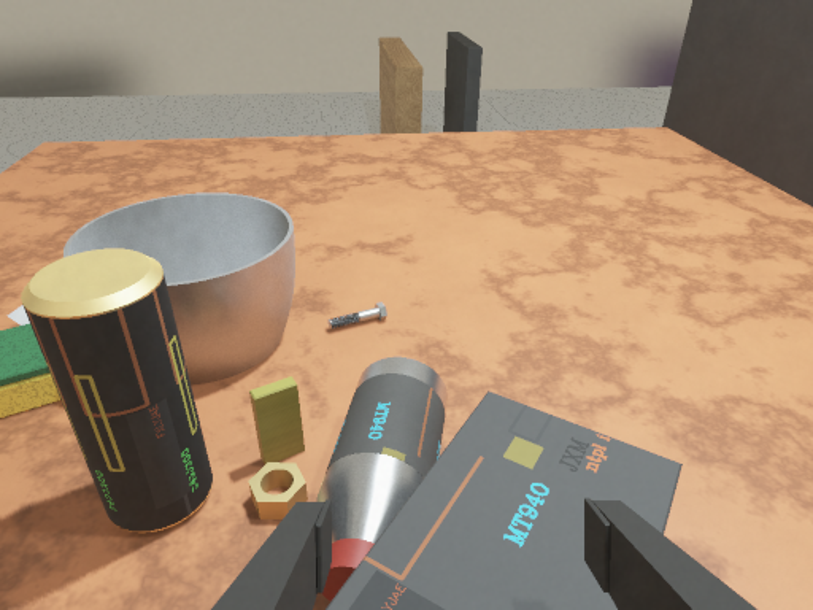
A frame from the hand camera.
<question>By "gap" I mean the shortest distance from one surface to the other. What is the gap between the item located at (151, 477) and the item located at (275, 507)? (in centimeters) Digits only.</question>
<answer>2.2</answer>
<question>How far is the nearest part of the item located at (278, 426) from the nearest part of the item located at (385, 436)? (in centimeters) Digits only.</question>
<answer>2.5</answer>
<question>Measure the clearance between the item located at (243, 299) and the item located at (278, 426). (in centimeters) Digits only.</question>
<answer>6.6</answer>
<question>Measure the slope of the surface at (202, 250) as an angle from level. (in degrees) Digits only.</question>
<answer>80</answer>
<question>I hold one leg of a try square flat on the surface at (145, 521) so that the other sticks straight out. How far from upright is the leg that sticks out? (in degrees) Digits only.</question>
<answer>90</answer>
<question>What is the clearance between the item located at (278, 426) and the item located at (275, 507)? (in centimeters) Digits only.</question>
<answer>1.0</answer>
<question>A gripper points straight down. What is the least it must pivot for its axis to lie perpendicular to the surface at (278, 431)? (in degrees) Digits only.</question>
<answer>90</answer>
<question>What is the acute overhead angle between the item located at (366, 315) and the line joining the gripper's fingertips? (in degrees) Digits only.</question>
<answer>26</answer>
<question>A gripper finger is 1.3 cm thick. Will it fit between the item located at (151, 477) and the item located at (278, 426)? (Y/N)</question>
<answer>Y.</answer>
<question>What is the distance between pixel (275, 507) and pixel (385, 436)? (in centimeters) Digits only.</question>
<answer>7.0</answer>
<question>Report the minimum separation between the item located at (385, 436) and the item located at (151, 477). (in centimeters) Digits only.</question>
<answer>6.4</answer>
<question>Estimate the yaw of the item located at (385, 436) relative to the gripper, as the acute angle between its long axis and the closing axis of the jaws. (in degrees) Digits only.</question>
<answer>81</answer>
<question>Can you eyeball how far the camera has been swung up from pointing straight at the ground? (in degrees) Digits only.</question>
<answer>58</answer>
